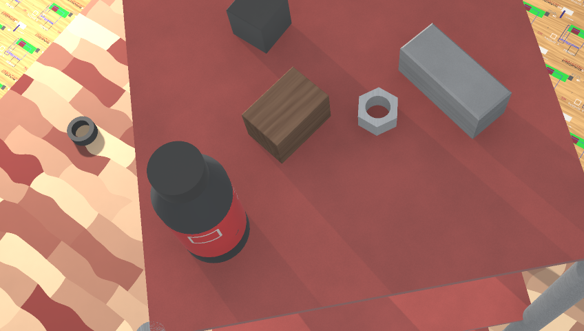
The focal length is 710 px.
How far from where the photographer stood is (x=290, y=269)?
1.460 feet

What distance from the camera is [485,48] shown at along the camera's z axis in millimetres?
492

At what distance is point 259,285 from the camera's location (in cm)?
44.3

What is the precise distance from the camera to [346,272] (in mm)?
441

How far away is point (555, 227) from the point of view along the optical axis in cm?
43.9

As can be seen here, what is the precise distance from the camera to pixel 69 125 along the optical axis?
4.019 feet

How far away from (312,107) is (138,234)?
765 millimetres

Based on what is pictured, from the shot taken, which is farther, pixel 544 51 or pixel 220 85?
pixel 544 51

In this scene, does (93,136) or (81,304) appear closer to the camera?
(81,304)

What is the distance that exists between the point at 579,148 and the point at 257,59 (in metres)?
1.567

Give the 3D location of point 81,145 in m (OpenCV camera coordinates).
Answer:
(-0.366, -0.034, 1.229)

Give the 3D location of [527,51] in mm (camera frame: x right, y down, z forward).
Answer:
(162, -79, 488)

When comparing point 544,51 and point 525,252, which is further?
point 544,51

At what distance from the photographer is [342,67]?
1.631 feet

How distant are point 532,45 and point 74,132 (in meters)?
0.922

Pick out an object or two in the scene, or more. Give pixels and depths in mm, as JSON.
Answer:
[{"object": "block", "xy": [287, 114], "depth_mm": 453}, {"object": "nut", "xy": [377, 100], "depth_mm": 477}]

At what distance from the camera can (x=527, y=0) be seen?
205.1 centimetres

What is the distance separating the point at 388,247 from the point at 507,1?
7.95 inches
